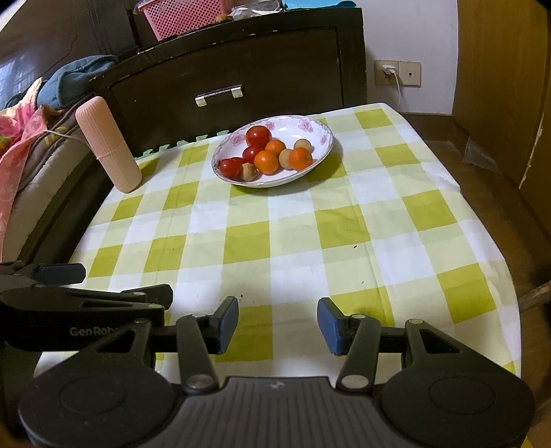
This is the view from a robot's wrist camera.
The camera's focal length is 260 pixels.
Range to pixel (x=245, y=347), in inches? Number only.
8.8

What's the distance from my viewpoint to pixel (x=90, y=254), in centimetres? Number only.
34.9

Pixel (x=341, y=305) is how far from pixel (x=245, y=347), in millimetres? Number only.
98

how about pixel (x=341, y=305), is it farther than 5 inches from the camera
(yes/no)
yes

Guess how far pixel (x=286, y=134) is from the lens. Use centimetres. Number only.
43.3

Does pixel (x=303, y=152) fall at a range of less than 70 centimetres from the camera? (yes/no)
yes

